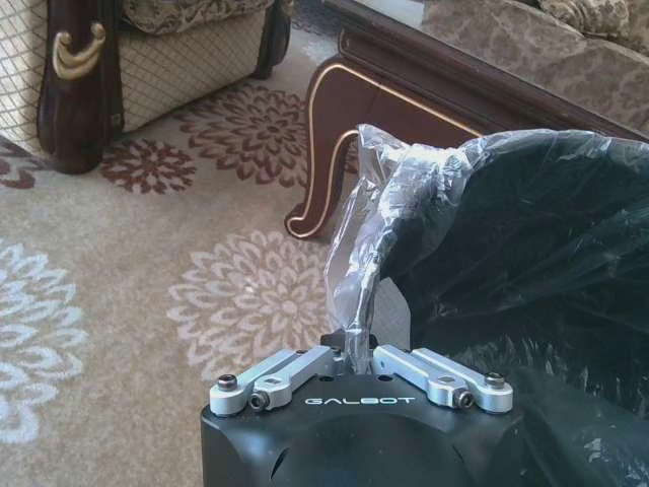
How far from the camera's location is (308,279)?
34.56 inches

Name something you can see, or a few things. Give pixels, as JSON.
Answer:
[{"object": "bin", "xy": [507, 234]}]

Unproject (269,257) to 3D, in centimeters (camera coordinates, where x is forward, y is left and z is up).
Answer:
(88.8, 12.9, -1.8)

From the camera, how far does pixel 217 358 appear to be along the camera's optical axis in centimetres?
68.9

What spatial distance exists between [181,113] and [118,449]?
0.925 metres

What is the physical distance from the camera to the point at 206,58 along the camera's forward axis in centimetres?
109.3

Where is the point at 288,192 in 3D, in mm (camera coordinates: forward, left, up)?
(1068, 104, 152)

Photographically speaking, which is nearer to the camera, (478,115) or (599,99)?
(478,115)

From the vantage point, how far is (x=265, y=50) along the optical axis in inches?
53.62

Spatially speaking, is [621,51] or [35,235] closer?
[35,235]

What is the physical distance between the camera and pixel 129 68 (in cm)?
85.9

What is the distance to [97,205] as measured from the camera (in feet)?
2.754

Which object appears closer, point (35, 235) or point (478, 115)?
point (478, 115)

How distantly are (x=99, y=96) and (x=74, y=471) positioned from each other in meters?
0.685

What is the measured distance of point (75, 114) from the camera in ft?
2.528

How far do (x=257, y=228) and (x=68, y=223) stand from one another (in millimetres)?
381

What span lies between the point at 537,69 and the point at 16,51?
214.5cm

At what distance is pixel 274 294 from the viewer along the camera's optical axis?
820 mm
